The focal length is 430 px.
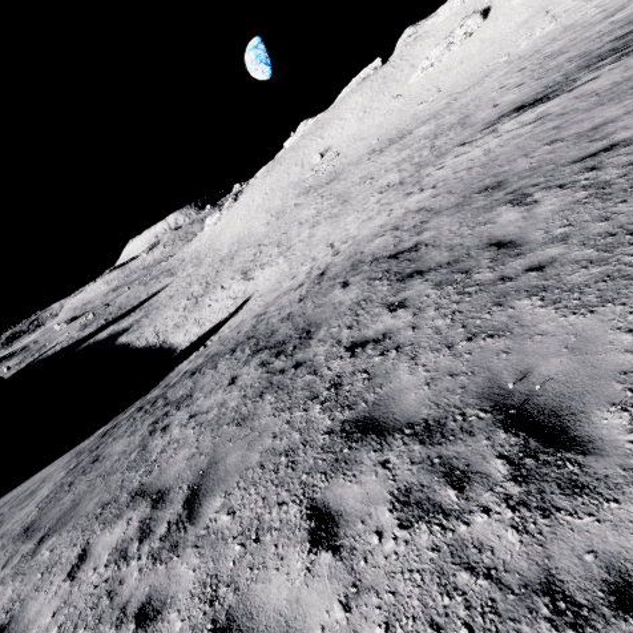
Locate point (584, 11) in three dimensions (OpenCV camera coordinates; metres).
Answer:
(23.05, -26.34, 34.44)

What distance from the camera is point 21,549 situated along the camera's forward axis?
7.89 m

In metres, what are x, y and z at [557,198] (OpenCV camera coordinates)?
(4.09, -2.03, 7.11)

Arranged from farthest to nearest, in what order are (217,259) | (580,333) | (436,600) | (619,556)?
(217,259)
(580,333)
(436,600)
(619,556)

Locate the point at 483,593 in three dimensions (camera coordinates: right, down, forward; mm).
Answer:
(977, 1606, 2700)

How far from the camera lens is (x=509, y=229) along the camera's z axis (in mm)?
7236

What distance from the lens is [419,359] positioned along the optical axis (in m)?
5.29

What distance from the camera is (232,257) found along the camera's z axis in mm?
59266

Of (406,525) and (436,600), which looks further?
(406,525)

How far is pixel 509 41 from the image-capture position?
44088mm

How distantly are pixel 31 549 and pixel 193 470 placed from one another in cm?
371

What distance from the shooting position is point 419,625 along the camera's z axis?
2764 millimetres

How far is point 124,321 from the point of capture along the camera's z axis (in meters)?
75.3

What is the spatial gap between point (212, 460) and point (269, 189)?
244ft

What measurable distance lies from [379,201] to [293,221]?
2537 cm

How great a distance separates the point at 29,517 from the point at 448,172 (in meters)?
17.2

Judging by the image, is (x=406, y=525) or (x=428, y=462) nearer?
(x=406, y=525)

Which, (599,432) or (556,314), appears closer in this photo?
(599,432)

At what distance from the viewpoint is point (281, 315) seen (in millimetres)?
12874

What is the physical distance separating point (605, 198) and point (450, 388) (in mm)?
4082

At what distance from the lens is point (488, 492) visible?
3.21 meters

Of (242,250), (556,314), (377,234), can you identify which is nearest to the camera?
(556,314)

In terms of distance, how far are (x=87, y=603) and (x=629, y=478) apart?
5.50 m
